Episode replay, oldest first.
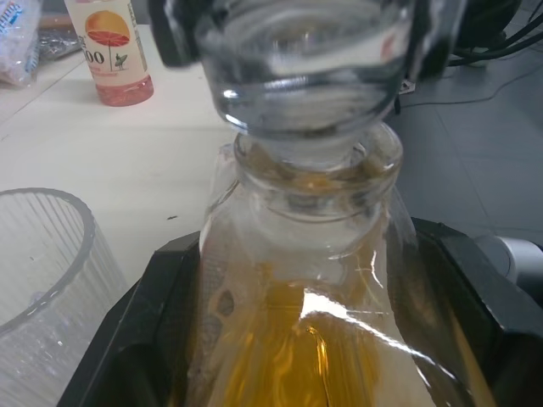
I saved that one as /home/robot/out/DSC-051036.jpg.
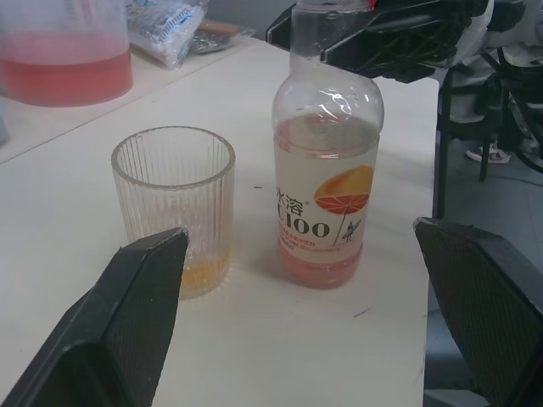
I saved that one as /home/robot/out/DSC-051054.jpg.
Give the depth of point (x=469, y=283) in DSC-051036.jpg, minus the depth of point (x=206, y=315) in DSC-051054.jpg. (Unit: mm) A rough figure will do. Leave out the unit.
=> -147
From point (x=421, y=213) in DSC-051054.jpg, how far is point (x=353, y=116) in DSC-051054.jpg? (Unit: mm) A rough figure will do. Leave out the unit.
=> 190
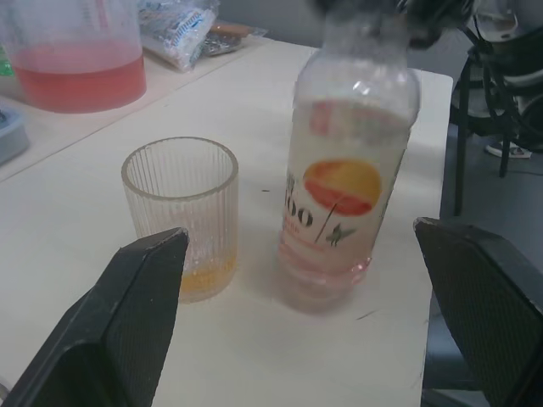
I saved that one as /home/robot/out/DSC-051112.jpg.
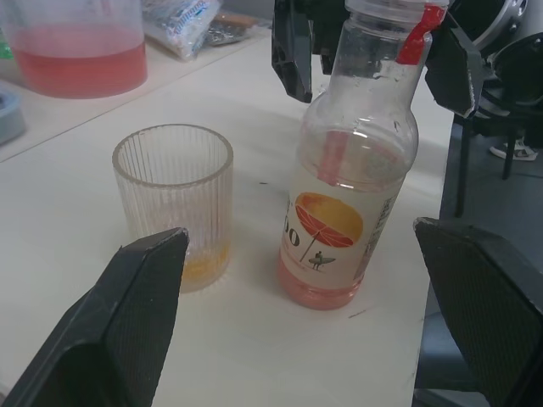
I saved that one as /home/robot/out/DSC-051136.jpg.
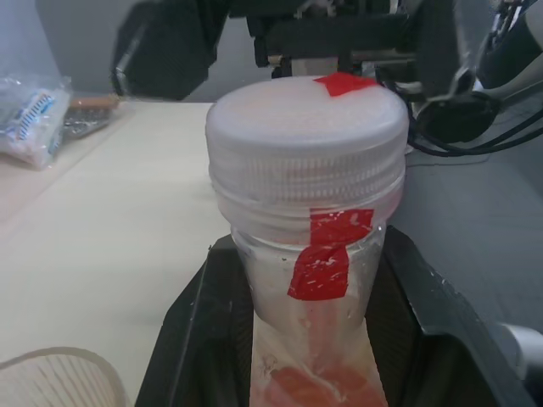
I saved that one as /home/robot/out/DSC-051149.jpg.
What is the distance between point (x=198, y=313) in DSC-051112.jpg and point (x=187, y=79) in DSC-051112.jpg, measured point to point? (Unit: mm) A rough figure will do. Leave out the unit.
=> 419
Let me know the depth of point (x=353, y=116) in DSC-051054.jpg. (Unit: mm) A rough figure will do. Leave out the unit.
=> 161
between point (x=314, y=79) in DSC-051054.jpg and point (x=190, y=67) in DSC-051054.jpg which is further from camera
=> point (x=190, y=67) in DSC-051054.jpg
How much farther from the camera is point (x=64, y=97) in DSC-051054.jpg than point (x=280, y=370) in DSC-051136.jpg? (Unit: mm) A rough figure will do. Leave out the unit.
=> 210
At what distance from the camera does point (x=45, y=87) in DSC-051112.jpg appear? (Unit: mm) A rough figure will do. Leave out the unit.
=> 400
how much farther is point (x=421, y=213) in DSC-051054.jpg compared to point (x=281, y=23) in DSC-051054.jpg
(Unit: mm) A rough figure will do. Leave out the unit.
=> 129
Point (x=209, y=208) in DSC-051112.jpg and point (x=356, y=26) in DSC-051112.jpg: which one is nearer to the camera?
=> point (x=356, y=26) in DSC-051112.jpg
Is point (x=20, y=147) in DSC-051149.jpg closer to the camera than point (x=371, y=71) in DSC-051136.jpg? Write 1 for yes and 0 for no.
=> 0
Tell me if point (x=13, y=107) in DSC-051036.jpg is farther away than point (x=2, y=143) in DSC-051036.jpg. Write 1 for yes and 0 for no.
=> 1
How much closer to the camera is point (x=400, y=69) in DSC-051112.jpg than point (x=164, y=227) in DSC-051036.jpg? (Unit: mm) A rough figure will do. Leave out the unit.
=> 79
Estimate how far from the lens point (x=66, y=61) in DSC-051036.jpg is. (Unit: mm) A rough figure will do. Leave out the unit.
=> 474
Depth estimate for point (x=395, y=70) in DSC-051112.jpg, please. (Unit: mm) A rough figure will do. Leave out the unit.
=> 149
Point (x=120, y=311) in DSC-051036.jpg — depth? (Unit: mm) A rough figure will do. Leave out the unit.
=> 65
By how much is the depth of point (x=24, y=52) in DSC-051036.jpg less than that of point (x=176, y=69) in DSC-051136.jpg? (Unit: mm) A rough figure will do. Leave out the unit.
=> 108
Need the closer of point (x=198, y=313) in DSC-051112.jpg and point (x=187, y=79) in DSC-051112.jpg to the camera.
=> point (x=198, y=313) in DSC-051112.jpg
